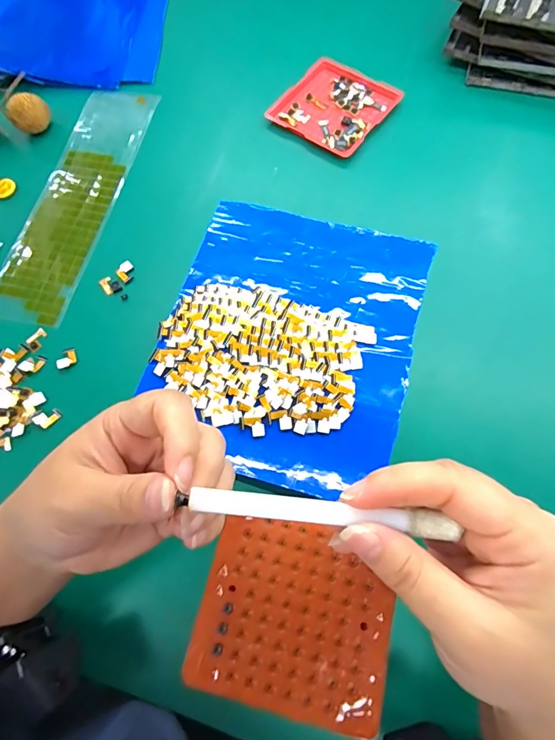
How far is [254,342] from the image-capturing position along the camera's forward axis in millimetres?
336

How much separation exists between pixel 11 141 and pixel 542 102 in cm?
52.6

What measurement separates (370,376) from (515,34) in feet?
1.146

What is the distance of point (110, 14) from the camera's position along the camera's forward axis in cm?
50.5

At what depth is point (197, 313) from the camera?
0.350 metres

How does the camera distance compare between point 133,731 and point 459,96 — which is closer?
point 133,731

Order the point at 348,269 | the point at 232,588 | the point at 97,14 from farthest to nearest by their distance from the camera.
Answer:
the point at 97,14
the point at 348,269
the point at 232,588

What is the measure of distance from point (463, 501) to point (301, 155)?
363mm

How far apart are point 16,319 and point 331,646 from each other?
0.338 meters

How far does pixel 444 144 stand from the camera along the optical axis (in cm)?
39.4

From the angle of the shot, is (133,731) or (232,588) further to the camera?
(133,731)

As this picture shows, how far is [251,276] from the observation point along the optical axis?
36.4cm

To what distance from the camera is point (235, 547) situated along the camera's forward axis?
0.214m

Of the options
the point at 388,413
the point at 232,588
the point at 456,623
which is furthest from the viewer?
the point at 388,413

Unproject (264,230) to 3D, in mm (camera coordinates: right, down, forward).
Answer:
(-12, -125, 384)

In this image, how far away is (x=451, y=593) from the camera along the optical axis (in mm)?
148

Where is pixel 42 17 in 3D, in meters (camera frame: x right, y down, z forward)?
(-0.273, -0.410, 0.499)

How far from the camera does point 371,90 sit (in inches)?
16.89

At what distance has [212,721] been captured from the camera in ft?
0.829

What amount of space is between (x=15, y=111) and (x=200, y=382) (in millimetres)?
337

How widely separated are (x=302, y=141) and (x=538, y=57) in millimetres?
227

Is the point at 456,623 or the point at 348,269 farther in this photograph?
the point at 348,269

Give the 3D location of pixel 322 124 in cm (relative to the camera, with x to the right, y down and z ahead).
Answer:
(4.4, -24.1, 42.1)
